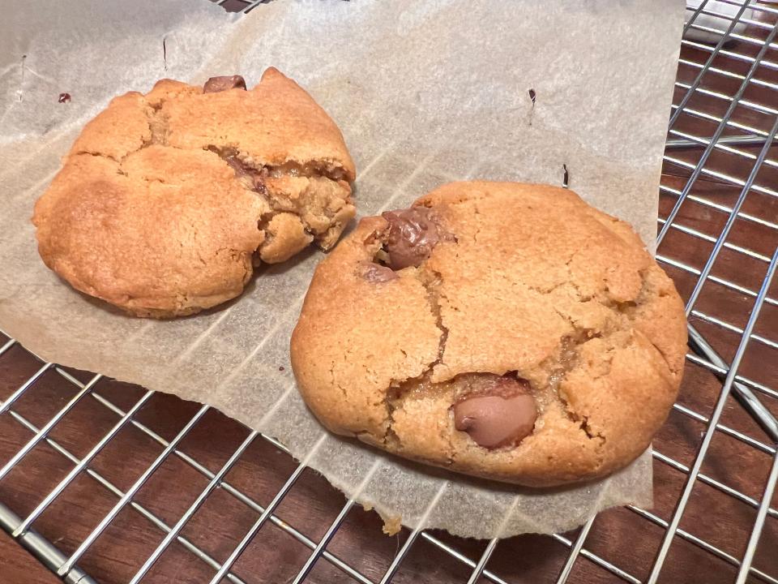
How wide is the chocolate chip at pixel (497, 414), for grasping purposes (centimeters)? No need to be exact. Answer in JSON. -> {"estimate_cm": 2}
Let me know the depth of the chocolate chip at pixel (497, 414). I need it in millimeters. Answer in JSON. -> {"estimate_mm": 193}
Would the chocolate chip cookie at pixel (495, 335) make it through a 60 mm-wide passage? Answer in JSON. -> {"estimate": false}
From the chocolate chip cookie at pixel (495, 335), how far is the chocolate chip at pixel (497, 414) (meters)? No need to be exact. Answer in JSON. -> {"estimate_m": 0.02}
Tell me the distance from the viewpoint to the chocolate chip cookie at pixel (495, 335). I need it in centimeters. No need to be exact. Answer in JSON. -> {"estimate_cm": 20}
